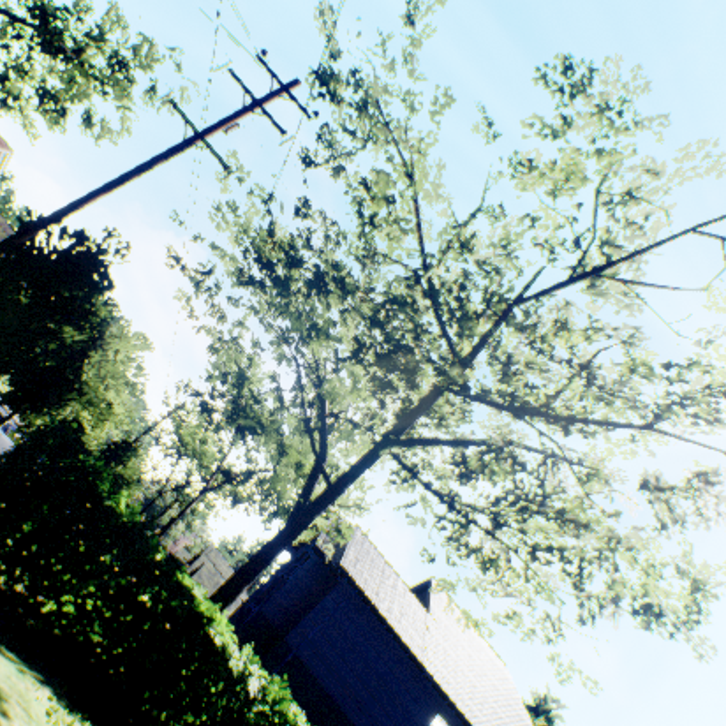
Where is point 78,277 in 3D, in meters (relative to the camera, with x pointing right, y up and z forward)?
(-6.58, 1.97, 12.27)

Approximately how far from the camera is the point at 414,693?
2207 centimetres

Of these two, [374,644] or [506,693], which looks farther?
[506,693]

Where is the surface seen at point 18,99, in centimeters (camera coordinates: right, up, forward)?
(-1502, 1146, 2305)

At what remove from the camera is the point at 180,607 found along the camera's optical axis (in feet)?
36.9

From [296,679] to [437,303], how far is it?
16.4m

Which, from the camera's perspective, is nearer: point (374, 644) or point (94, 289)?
point (94, 289)

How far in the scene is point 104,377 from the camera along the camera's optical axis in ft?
63.1

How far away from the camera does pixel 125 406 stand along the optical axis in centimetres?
2708

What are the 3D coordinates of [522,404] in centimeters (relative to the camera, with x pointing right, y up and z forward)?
(294, -80, 1119)

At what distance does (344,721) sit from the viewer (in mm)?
20817

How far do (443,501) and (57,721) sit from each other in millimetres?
8952

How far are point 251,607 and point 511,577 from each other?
45.6 ft

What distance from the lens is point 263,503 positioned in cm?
4373

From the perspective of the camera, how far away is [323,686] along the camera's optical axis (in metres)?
20.9

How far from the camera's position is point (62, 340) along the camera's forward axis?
12490mm

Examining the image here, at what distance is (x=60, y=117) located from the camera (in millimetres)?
24059

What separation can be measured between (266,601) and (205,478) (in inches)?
1518

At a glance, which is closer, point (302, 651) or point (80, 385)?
point (80, 385)

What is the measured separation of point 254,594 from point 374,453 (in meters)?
14.4

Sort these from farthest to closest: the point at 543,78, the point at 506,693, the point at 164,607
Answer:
1. the point at 506,693
2. the point at 164,607
3. the point at 543,78

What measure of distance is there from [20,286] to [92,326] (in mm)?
1807

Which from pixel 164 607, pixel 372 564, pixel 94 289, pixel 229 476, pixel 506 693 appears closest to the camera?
pixel 164 607
